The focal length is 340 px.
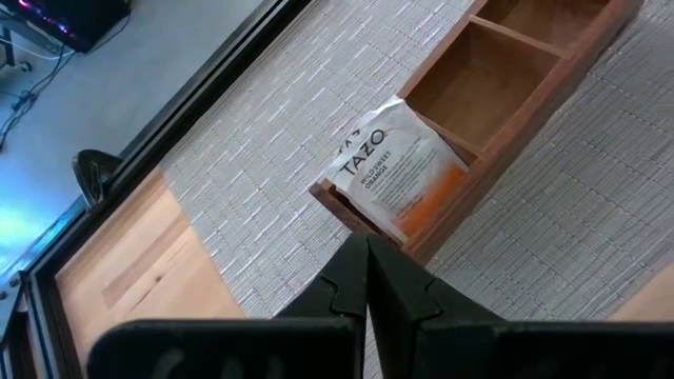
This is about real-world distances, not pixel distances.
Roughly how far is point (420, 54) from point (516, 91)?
88 millimetres

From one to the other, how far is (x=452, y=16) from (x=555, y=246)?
0.203 metres

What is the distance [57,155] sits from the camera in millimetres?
2035

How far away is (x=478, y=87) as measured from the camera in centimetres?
25.1

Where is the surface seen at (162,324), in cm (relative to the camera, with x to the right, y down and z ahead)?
(-1.8, 1.3, 3.4)

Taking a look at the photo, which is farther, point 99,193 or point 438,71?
point 99,193

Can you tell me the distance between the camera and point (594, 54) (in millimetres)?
219

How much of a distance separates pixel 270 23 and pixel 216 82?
83 mm

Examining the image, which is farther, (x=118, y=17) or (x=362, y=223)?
(x=118, y=17)

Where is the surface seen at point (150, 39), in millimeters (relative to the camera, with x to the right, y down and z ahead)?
(-1138, -918, 2027)

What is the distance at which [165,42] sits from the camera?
1955 mm

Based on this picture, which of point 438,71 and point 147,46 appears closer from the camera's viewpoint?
point 438,71

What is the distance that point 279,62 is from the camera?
350mm

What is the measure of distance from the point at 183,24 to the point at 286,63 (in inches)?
78.23

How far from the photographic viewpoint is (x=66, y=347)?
1.082 ft

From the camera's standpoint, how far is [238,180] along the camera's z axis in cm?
32.2

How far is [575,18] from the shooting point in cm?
24.5
